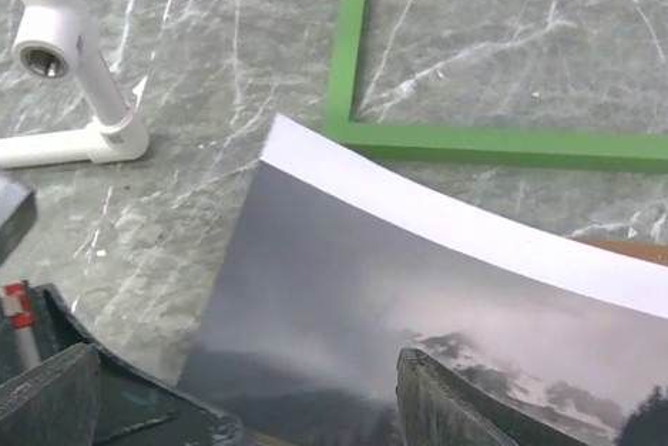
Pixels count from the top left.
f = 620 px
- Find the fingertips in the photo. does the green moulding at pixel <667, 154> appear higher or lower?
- higher
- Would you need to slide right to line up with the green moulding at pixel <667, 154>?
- yes
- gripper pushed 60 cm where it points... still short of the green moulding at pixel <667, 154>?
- no
